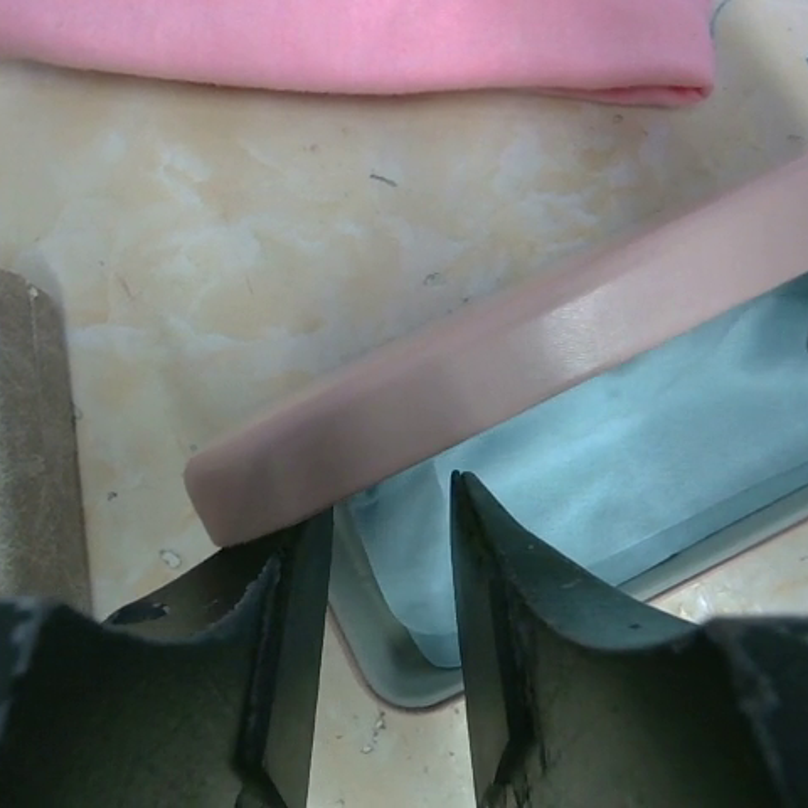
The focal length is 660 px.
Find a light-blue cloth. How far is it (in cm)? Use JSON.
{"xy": [623, 470], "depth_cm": 16.9}
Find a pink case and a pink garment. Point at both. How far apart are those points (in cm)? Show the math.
Pink case: pixel (440, 386), depth: about 9.0 cm
Pink garment: pixel (616, 51), depth: about 16.2 cm
Difference in the image plane: about 9.9 cm
Depth difference = 16.2 - 9.0 = 7.2 cm
Distance = sqrt(difference in the image plane^2 + depth difference^2) = sqrt(9.9^2 + 7.2^2) = 12.2 cm
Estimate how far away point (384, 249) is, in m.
0.177
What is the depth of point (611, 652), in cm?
4.3
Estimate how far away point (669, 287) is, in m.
0.091
